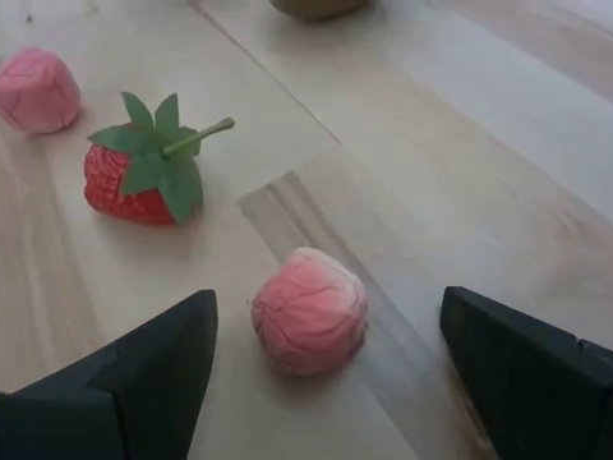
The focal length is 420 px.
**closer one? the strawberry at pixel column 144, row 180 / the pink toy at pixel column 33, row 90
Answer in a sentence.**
Between the strawberry at pixel column 144, row 180 and the pink toy at pixel column 33, row 90, the one closer to the camera is the strawberry.

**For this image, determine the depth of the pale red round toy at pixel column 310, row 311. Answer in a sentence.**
In camera coordinates, the pale red round toy at pixel column 310, row 311 has a depth of 0.096 m.

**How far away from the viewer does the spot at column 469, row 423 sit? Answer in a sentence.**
Looking through the camera, the spot at column 469, row 423 is about 0.100 m away.

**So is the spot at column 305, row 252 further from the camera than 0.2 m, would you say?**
nope

